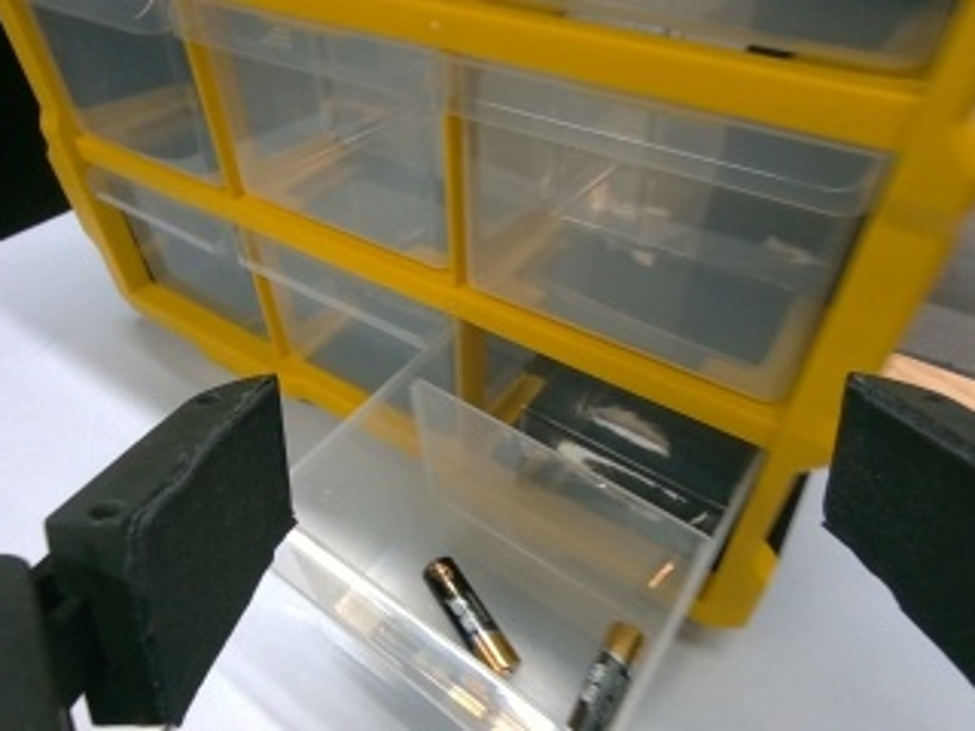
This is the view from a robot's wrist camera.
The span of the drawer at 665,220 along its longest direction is 112 millimeters.
